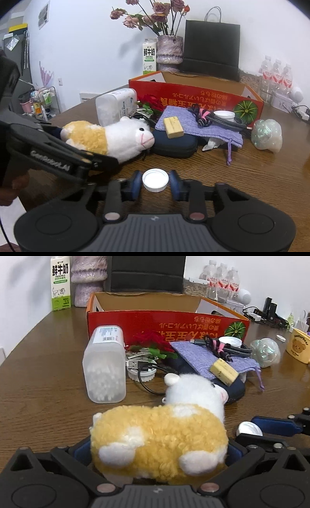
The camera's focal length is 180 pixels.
Which is further into the scene, the point at (265,304) or the plush sheep located at (160,443)? The point at (265,304)
The point at (275,388) or the point at (89,458): which one is farther away from the camera? The point at (275,388)
I'd like the distance from the camera to the point at (43,420). 0.166 metres
How far is the point at (304,349) from where the picture was taken? 0.372 metres
How far does the point at (290,460) lie from the point of view of this shot? 0.070 metres
Is the camera more than 0.33 metres away from the point at (131,306)? True or false? True
How far from the plush sheep located at (160,443) is the point at (304,349)? 0.525 metres
